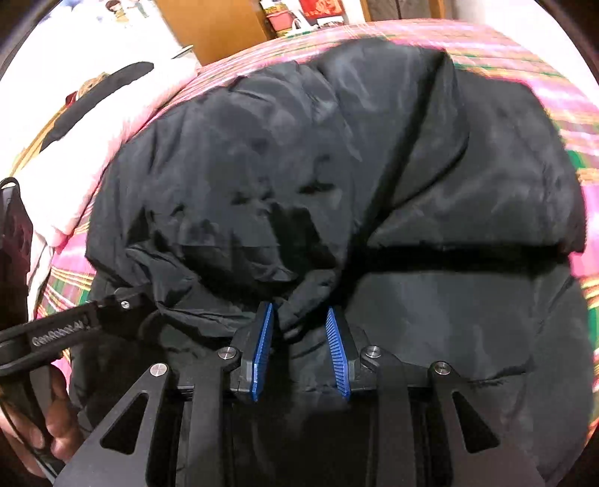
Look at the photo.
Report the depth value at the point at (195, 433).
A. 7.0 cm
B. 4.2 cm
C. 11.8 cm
B
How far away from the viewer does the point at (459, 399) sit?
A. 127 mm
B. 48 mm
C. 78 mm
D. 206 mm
B
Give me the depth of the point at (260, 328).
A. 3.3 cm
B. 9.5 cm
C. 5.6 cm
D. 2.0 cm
B
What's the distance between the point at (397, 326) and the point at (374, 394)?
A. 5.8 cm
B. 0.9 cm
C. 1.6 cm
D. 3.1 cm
A
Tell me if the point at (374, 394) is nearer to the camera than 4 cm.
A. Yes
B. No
B
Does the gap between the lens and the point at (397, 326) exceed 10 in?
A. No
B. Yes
A
